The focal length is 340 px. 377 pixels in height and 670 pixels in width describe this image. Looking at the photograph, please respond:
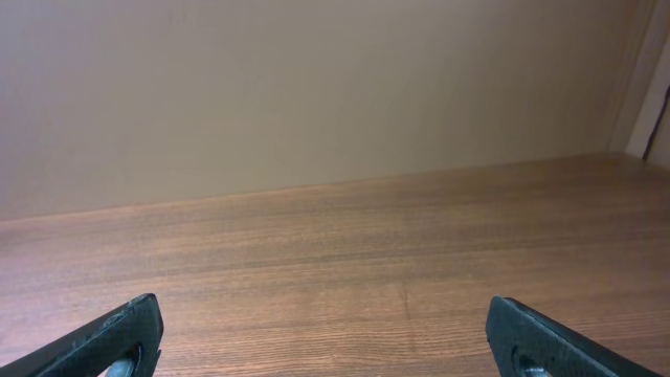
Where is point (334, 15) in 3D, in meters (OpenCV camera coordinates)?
(0.004, -0.257, 0.506)

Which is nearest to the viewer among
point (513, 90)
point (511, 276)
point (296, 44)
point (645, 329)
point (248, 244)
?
point (645, 329)

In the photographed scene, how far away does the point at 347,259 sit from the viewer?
428mm

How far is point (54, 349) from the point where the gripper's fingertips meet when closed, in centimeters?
6.1

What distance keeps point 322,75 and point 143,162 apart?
354 millimetres

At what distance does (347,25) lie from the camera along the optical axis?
0.51 meters

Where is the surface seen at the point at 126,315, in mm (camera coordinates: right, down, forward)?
(-48, 30, 78)

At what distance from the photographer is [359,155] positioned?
0.61 metres

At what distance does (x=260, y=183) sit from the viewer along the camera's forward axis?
634mm

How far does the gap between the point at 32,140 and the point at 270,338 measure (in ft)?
1.86

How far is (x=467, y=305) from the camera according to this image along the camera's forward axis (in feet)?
1.12

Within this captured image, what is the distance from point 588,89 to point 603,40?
0.253 feet

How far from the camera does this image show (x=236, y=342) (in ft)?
1.08

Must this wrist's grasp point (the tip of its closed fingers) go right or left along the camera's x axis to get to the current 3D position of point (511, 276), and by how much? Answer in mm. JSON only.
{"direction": "right", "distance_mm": 196}

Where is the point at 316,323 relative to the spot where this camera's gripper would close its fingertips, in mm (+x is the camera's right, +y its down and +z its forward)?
(-15, 102, 247)

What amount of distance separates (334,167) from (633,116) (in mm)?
529

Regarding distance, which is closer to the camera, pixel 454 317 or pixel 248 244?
pixel 454 317

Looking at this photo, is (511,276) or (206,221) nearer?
(511,276)

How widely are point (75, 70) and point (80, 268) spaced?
30.7cm

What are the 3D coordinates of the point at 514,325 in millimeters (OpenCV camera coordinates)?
(45, 34, 83)

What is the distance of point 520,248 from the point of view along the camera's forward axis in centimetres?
41.1

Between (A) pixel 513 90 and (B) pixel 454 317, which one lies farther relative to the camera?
(A) pixel 513 90

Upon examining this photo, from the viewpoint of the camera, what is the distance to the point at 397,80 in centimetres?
55.4

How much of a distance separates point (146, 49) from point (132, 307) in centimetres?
55.3

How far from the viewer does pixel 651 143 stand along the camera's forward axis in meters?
0.57

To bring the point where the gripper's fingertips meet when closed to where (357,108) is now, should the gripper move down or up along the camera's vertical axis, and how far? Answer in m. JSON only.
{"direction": "up", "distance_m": 0.168}

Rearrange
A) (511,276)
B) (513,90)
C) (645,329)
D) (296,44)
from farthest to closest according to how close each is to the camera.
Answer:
(513,90)
(296,44)
(511,276)
(645,329)
